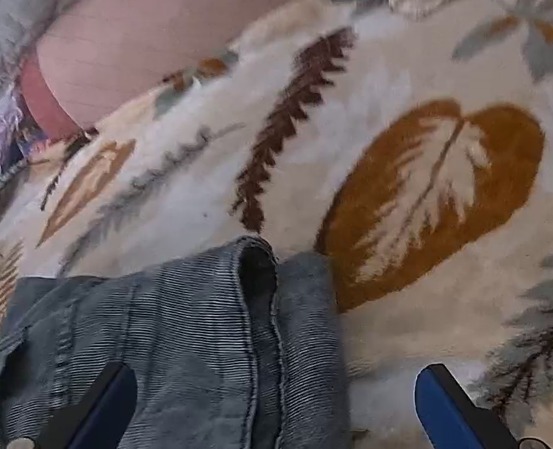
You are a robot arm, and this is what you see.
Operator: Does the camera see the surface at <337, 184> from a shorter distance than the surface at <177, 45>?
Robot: Yes.
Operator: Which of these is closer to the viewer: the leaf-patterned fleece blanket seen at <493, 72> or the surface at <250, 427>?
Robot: the surface at <250, 427>
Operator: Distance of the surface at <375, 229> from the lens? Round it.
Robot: About 21 cm from the camera.
